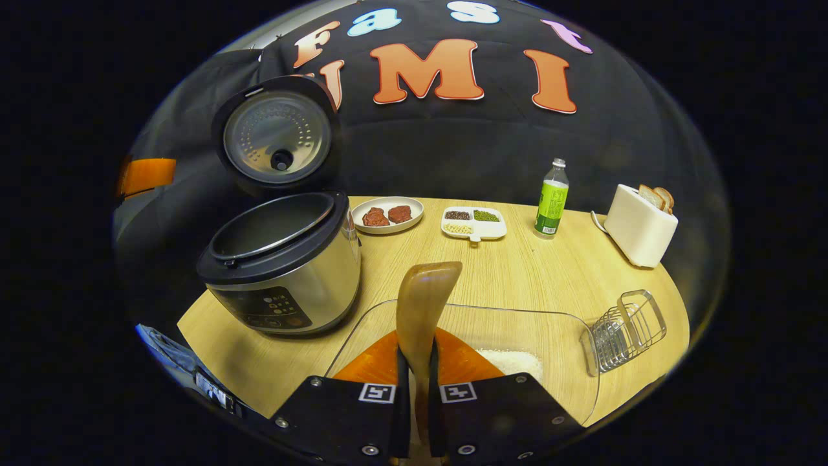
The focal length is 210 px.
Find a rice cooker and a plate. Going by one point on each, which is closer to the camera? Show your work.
Rice cooker: at (277, 267), depth ≈ 16.0 cm
Plate: at (487, 230), depth ≈ 45.1 cm
Comparison: 16.0 < 45.1
Closer: rice cooker
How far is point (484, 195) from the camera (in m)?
0.66
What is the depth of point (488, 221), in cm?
48.5
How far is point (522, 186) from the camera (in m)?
0.60
